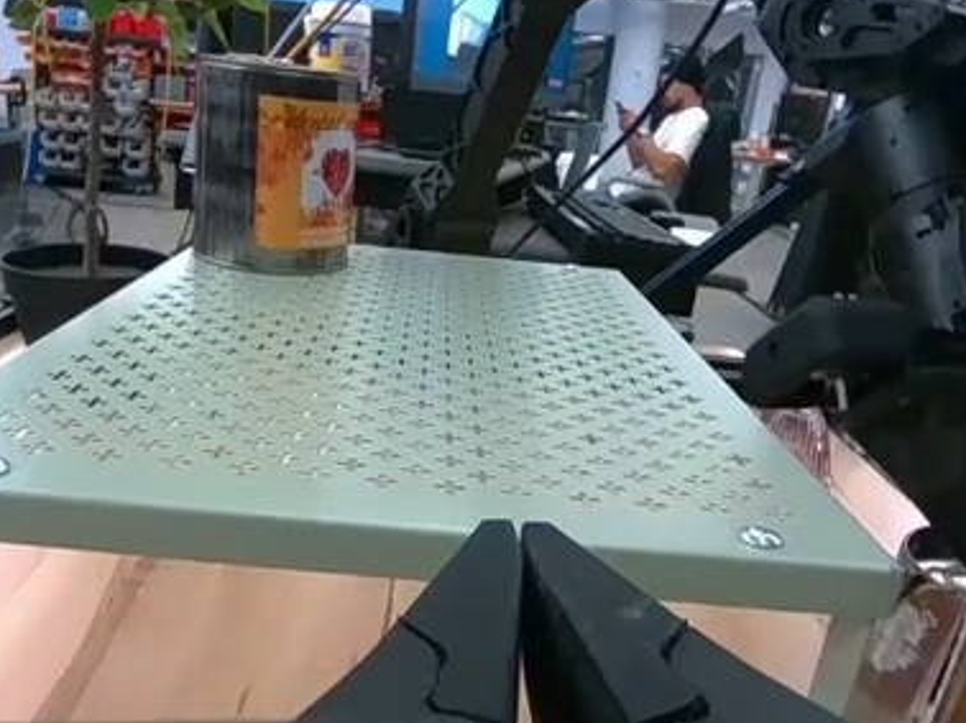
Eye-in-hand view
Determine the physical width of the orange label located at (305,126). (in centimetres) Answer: 4.6 cm
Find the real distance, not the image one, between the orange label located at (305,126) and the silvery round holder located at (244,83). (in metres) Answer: 0.031 m
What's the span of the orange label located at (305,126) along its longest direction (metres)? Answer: 0.066 m
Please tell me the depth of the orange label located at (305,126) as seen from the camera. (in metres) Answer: 0.370 m
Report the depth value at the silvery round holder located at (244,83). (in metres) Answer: 0.360 m
